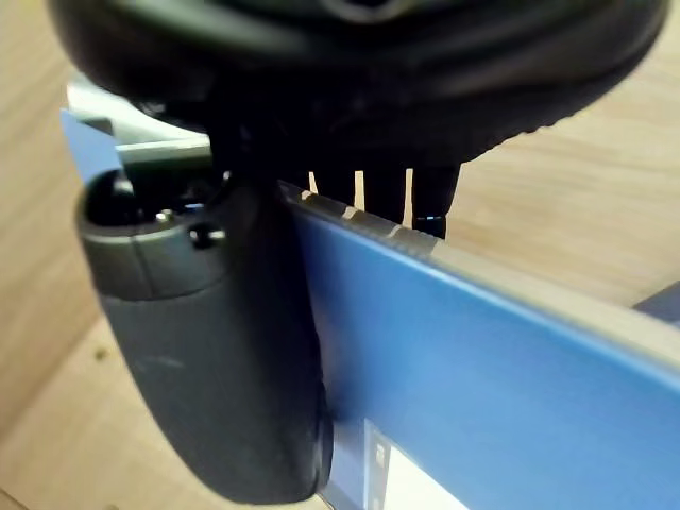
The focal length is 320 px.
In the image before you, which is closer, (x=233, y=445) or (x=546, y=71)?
(x=546, y=71)

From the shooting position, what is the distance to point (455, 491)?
0.292 ft

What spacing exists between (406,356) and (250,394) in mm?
34

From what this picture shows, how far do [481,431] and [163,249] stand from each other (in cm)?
7.3

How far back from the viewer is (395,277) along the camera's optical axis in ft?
0.202

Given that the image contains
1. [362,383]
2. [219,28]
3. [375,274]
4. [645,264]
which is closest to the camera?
[219,28]

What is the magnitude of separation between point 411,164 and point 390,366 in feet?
0.153

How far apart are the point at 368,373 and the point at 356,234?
0.040 m

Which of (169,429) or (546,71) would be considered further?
(169,429)

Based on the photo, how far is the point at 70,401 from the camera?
1.047 ft

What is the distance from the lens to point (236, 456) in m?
0.073

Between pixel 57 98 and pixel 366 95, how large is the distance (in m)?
0.320

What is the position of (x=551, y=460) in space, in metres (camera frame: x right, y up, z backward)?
(0.042, -0.041, -0.065)

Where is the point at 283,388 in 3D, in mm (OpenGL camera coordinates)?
(-14, -28, -69)

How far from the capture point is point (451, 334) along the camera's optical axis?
2.43 inches

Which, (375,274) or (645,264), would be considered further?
(645,264)

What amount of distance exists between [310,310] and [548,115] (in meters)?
0.062

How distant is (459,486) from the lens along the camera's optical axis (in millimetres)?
87

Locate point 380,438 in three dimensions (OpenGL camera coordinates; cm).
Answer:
(1.0, -5.5, -9.7)

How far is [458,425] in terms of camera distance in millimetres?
74

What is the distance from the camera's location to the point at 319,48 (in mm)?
43

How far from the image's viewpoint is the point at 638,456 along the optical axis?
0.052m

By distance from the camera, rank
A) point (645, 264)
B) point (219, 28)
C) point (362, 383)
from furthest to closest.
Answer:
point (645, 264), point (362, 383), point (219, 28)
